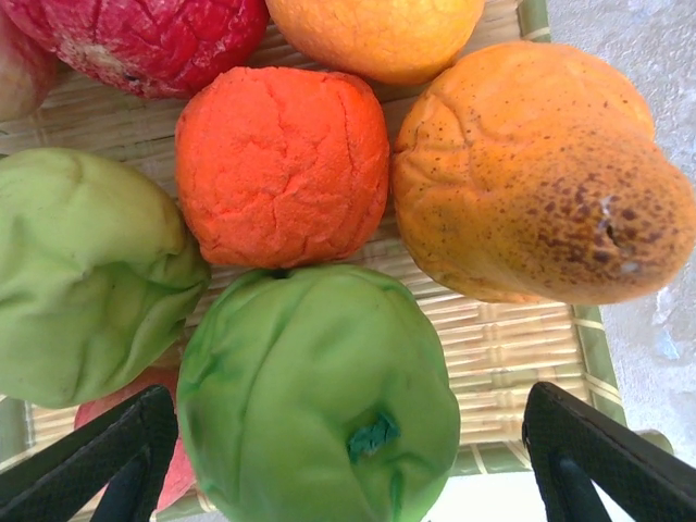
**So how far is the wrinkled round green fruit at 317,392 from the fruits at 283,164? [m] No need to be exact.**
Roughly 0.05 m in a straight line.

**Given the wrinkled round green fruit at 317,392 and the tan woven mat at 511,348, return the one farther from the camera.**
Farther: the tan woven mat

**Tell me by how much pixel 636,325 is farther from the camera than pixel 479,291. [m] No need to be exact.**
0.04 m.

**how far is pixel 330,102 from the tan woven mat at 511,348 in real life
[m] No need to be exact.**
Approximately 0.10 m.

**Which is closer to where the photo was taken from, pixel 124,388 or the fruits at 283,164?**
Looks like the fruits at 283,164.

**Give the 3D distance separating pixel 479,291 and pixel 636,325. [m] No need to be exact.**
0.08 m or so.

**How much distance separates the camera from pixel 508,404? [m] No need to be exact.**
Close to 0.14 m.

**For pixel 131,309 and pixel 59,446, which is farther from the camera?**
My answer is pixel 131,309.

